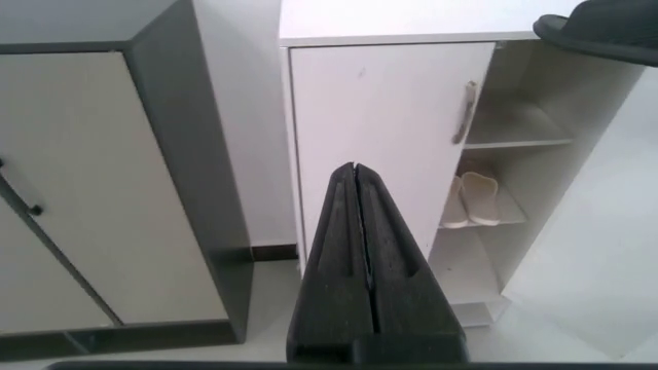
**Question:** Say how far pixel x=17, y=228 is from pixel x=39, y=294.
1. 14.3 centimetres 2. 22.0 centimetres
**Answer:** 2

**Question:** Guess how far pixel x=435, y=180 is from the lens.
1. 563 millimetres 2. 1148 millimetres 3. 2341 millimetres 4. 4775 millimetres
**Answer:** 1

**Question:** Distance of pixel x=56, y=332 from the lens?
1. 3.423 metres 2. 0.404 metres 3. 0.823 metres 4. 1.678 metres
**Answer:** 3

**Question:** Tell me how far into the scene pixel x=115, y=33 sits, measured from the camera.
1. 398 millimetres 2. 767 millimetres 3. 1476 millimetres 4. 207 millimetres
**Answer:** 1

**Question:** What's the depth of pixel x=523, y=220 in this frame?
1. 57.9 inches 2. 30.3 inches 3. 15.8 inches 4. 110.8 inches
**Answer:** 2

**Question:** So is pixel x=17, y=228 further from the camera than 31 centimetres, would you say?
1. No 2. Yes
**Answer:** 2

